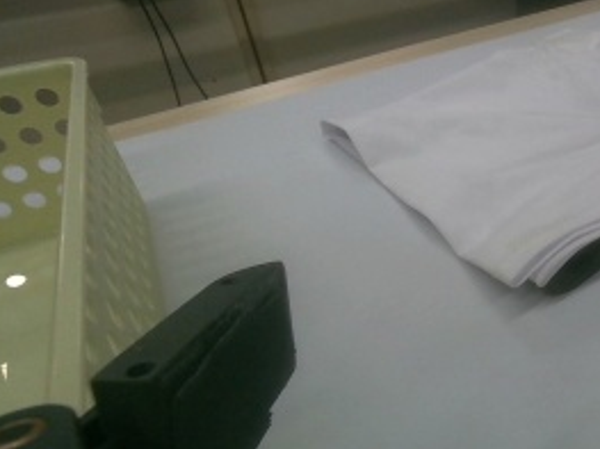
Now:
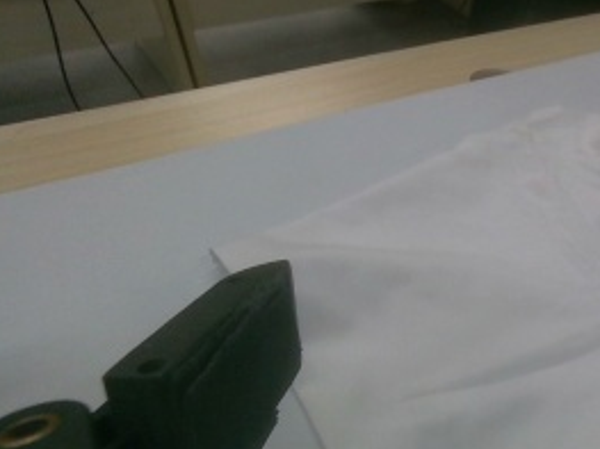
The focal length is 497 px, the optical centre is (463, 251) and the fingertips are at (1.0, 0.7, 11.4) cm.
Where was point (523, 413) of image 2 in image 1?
[543, 174]
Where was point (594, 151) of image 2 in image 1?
[596, 49]
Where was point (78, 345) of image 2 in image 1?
[236, 182]
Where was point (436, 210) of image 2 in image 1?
[477, 92]
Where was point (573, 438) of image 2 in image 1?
[578, 180]
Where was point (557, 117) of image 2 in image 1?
[567, 35]
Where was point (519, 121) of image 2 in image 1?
[537, 41]
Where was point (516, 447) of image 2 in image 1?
[538, 188]
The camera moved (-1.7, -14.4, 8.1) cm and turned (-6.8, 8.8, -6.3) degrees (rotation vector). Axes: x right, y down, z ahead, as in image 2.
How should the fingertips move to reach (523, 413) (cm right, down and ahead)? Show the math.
Same point in image 1: (543, 174)
Lens distortion: small
With the camera's turn undone = (543, 174) rotated by (6.8, -8.8, 6.3) degrees = (478, 119)
Disparity in y = 119 − 413 = -294 px
Pixels from centre = 119 − 251 = -132 px
Depth = (focal length × move down − pixels from centre × move ahead) / disparity = (497 × (-14.4) − (-132) × 8.1) / (-294) = (-7156.8 − (-1069.2)) / (-294) = -6087.6 / (-294) = 20.7 cm
Right of the camera = (x − centre x) × depth / focal length = (523 − 463) × 20.7 / 497 = 2.5 cm
Down from the camera = (y − centre y) × depth / focal length = (413 − 251) × 20.7 / 497 = 6.7 cm
From the fingertips = (right, down, depth) − fingertips = (2.5, 6.7, 20.7) − (1.0, 0.7, 11.4) = (1.5, 6.0, 9.3) cm
Would closing now pinch that exact spot? no
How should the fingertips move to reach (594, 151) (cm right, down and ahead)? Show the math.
Same point in image 1: (596, 49)
Lens distortion: small
With the camera's turn undone = (596, 49) rotated by (6.8, -8.8, 6.3) degrees = (547, -3)
Disparity in y = -3 − 151 = -154 px
Pixels from centre = -3 − 251 = -254 px
Depth = (focal length × move down − pixels from centre × move ahead) / disparity = (497 × (-14.4) − (-254) × 8.1) / (-154) = (-7156.8 − (-2057.4)) / (-154) = -5099.4 / (-154) = 33.1 cm
Right of the camera = (x − centre x) × depth / focal length = (594 − 463) × 33.1 / 497 = 8.7 cm
Down from the camera = (y − centre y) × depth / focal length = (151 − 251) × 33.1 / 497 = -6.7 cm
From the fingertips = (right, down, depth) − fingertips = (8.7, -6.7, 33.1) − (1.0, 0.7, 11.4) = (7.7, -7.4, 21.7) cm
Would closing now pinch that exact spot? no
